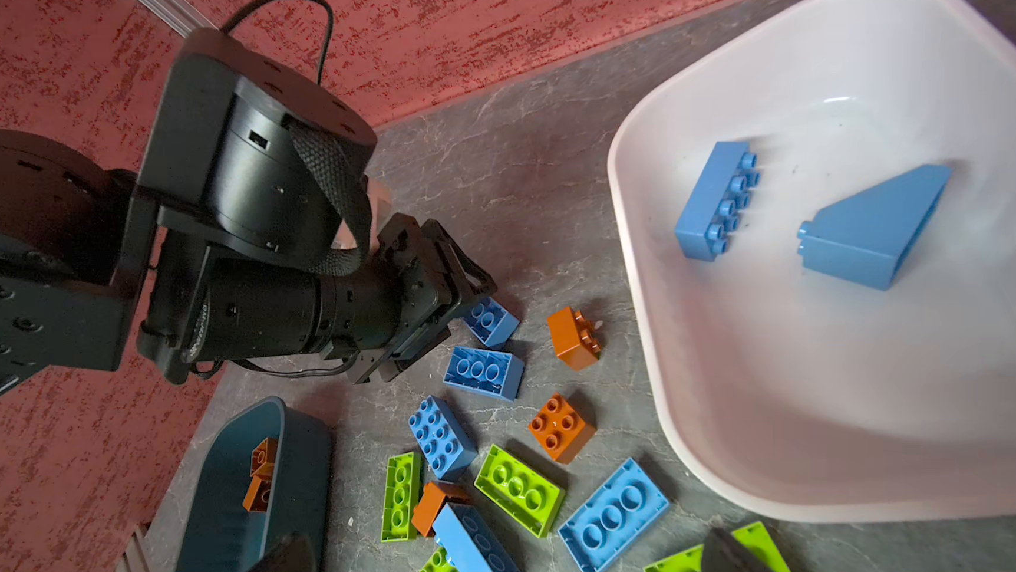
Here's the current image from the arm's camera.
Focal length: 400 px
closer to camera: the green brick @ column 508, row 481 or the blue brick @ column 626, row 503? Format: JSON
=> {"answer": "blue brick"}
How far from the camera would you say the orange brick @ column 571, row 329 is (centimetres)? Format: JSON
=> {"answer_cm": 27.3}
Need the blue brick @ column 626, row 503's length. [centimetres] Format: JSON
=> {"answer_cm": 6.4}
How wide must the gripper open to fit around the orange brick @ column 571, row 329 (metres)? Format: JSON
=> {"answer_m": 0.029}
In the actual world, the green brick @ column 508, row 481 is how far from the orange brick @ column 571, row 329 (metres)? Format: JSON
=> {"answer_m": 0.111}
